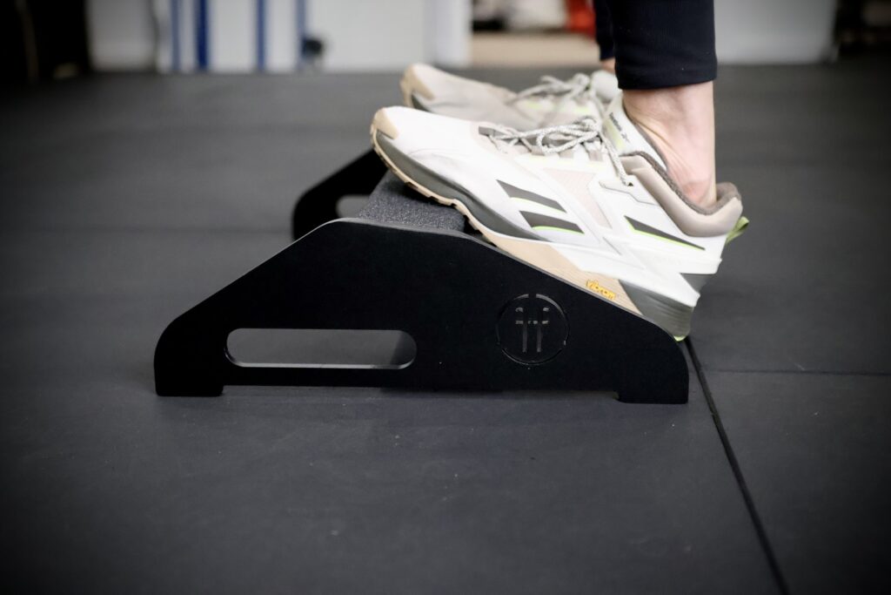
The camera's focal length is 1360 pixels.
* **the white sneaker located at (569, 203) to the handle cutout slot located at (321, 348) dist (cm):** 22.6
* **distance from camera to the surface at (658, 466) (cm):** 88.1
* **camera range to the handle cutout slot located at (321, 348) (cm):** 106.4
* **measured depth of the white sneaker located at (569, 203) (cm):** 100.2
